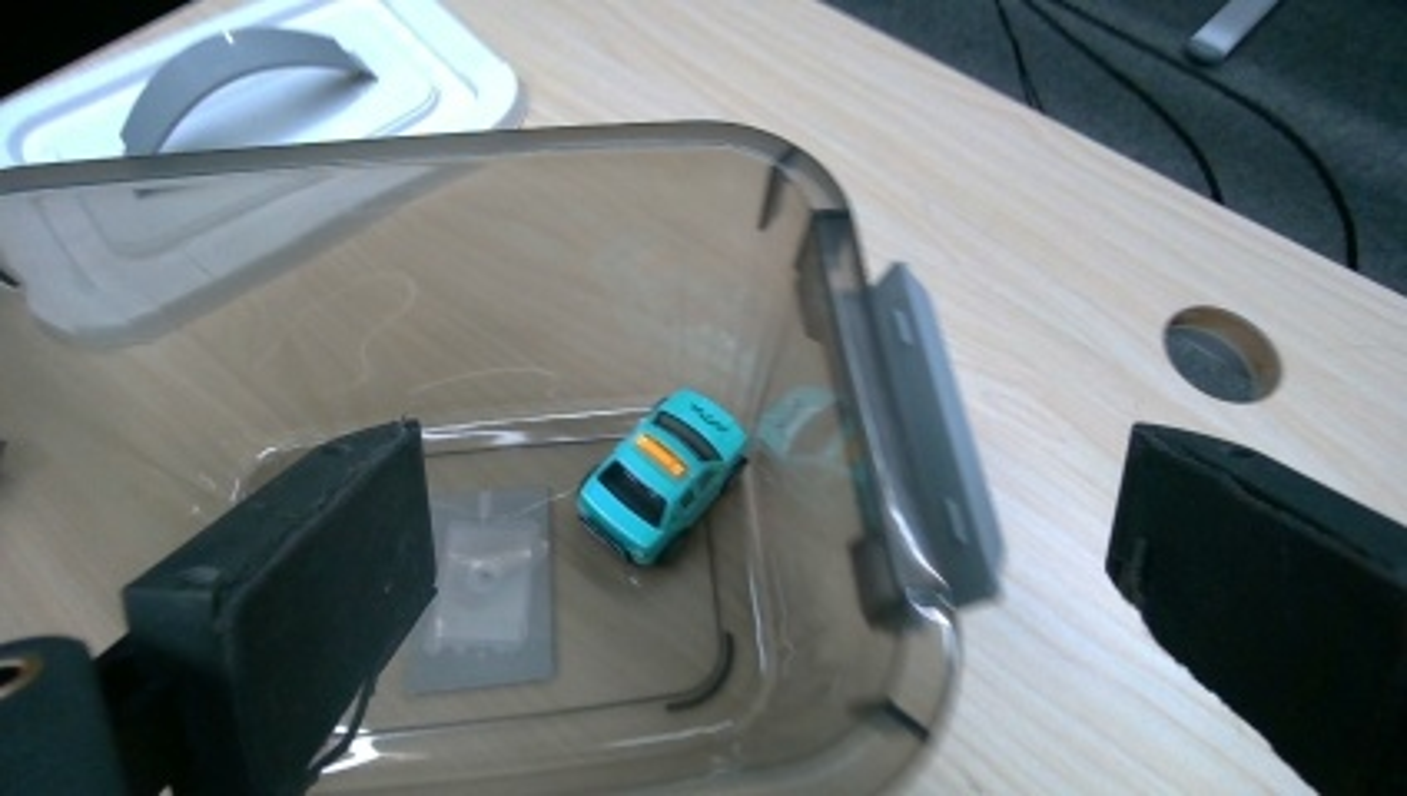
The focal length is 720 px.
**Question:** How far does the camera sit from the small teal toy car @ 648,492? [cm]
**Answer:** 24.2 centimetres

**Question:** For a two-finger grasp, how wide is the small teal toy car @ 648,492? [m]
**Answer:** 0.037 metres

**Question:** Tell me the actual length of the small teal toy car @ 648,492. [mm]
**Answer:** 62 millimetres

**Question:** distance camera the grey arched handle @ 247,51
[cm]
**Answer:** 33.0 centimetres

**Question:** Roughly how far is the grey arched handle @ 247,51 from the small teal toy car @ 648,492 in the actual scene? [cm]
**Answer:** 28.5 centimetres

